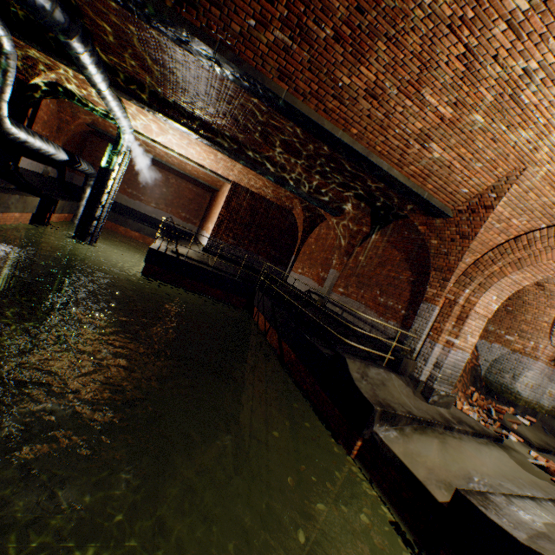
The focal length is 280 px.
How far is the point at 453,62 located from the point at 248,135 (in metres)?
5.96

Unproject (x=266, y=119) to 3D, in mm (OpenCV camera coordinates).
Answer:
(-269, -3923, 6879)

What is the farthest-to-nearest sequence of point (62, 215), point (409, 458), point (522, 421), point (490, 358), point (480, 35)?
point (62, 215) > point (490, 358) > point (522, 421) > point (409, 458) > point (480, 35)

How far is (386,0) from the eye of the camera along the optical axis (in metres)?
3.04

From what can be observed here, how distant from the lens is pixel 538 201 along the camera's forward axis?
17.2 feet

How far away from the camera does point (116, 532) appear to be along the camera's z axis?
239 inches

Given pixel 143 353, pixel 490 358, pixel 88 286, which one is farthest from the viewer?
pixel 88 286

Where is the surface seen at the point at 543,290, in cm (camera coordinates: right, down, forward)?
(861, 44, 899)

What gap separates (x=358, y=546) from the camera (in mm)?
4781

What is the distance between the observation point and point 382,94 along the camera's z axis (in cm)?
429

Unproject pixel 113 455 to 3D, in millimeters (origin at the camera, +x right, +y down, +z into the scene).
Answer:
(-4717, 5115, 7965)

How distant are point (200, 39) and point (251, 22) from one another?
0.91 metres

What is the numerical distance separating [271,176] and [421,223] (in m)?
5.26

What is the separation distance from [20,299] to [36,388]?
579cm

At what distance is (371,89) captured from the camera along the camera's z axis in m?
4.27

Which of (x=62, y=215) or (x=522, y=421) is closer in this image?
(x=522, y=421)

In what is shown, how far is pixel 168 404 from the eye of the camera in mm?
10625

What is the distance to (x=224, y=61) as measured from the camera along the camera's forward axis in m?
4.52

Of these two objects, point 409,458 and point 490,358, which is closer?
point 409,458

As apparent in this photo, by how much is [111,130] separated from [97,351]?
12.6m

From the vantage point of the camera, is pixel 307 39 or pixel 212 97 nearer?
pixel 307 39

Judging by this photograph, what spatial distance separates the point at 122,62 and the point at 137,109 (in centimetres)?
407

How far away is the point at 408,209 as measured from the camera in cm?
776
